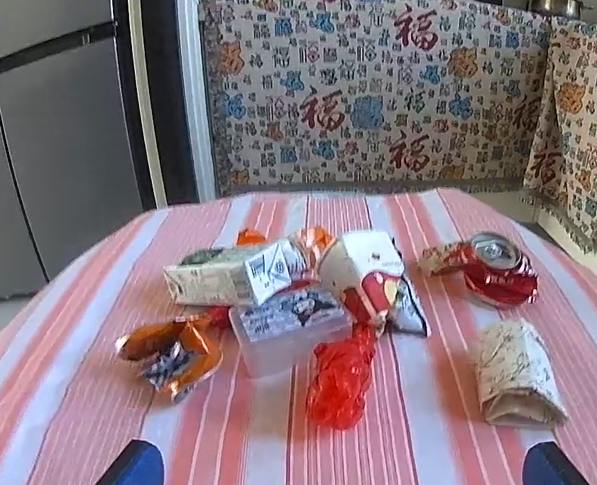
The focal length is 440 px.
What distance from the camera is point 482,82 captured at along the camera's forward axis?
1091 mm

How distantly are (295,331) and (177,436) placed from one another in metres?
0.12

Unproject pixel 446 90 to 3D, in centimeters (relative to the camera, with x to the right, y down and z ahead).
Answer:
(39.2, -43.0, 110.4)

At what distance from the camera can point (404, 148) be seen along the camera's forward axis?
1.19m

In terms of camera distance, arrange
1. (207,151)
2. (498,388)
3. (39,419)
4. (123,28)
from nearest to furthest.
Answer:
(498,388) → (39,419) → (123,28) → (207,151)

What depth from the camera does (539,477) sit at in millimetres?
85

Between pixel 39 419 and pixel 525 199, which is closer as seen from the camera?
pixel 39 419

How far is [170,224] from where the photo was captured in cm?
57.2

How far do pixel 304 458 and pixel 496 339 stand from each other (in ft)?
0.55

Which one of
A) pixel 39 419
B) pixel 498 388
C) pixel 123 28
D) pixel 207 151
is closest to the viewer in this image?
pixel 498 388

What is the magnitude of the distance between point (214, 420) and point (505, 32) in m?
1.20

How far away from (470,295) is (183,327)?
0.28 metres

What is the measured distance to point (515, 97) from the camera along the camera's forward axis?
3.641 feet

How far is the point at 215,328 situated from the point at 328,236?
16.0cm

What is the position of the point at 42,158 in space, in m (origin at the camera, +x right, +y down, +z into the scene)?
(-0.747, -0.271, 1.107)

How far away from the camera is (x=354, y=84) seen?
3.602 ft

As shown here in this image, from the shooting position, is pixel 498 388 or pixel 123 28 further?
pixel 123 28

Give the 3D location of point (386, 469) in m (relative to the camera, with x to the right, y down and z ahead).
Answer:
(0.054, 0.143, 0.246)

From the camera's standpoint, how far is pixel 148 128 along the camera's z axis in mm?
1082

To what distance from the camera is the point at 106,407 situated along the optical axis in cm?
30.3

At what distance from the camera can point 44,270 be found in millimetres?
1280

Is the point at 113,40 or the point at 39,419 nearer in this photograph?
the point at 39,419

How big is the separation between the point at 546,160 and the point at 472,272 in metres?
0.96
